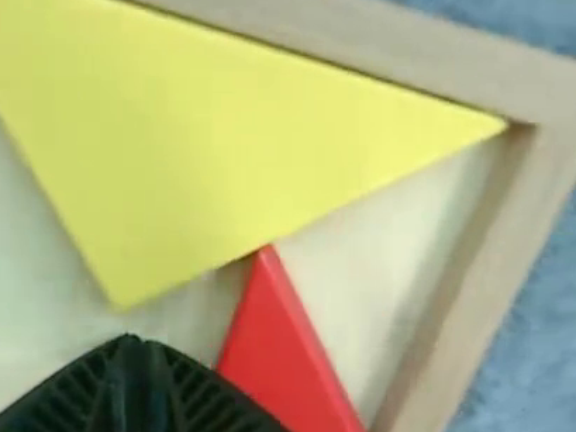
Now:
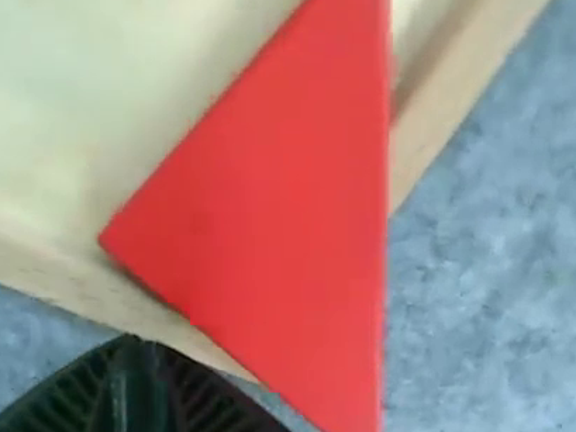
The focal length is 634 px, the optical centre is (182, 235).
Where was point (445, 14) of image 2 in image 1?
[422, 320]
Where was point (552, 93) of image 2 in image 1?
[541, 359]
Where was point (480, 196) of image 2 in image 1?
out of view
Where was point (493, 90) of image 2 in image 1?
[486, 363]
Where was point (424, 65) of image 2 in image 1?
[413, 363]
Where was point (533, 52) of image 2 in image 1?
[512, 329]
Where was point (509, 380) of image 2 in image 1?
out of view
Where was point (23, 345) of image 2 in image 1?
out of view
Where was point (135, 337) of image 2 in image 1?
on the gripper
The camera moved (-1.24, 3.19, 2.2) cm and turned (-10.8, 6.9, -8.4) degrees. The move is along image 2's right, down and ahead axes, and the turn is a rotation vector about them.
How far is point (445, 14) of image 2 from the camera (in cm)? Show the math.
Same point in image 1: (422, 320)
Lens distortion: small
Without the rotation = (422, 320) rotated by (10.8, -6.9, 8.4) degrees = (330, 226)
Shift in y = 226 − 14 = 212 px
Pixels from centre = 226 − 235 = -9 px
Depth = (focal length × move down − pixels from centre × move ahead) / shift = (634 × 3.19 − (-9) × 2.2) / 212 = (2022.46 − (-19.8)) / 212 = 2042.26 / 212 = 9.6 cm
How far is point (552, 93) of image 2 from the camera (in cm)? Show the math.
Same point in image 1: (541, 359)
Lens distortion: small
Without the rotation = (541, 359) rotated by (10.8, -6.9, 8.4) degrees = (428, 276)
Shift in y = 276 − 93 = 183 px
Pixels from centre = 276 − 235 = 41 px
Depth = (focal length × move down − pixels from centre × move ahead) / shift = (634 × 3.19 − 41 × 2.2) / 183 = (2022.46 − 90.2) / 183 = 1932.26 / 183 = 10.6 cm
